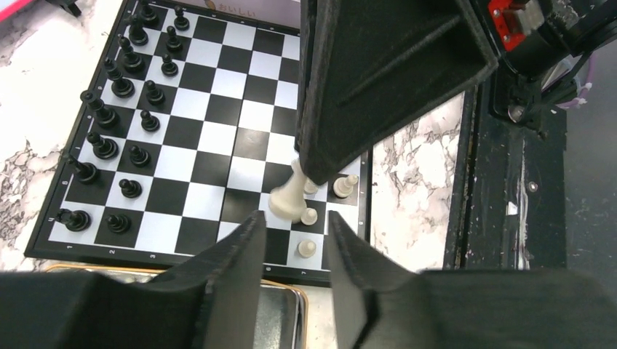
Are my fingertips within 220mm of the board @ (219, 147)? Answer yes or no. Yes
